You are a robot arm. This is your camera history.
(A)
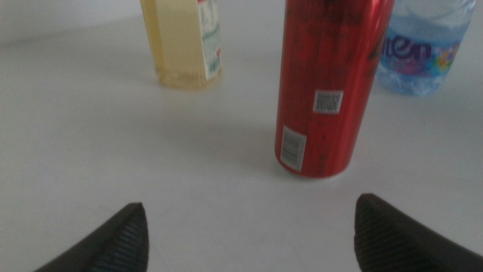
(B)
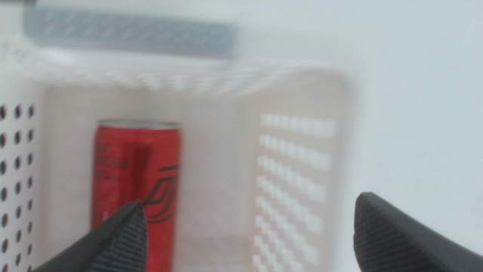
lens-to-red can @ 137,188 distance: 21 cm
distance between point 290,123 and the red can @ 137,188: 11 cm
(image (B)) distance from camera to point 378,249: 10 cm
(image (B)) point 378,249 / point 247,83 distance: 15 cm
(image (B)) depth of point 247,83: 23 cm
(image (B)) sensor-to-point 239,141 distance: 25 cm
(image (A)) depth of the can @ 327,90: 19 cm
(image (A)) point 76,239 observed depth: 21 cm
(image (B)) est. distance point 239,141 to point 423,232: 18 cm
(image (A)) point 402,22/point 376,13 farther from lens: point 402,22
